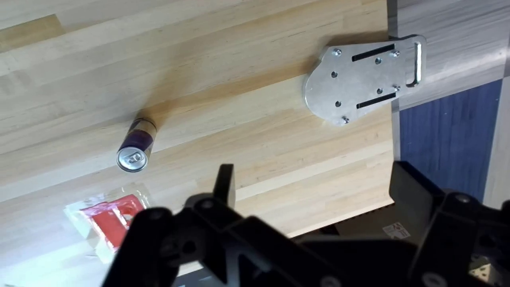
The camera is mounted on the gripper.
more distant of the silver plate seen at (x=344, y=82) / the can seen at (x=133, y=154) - the silver plate
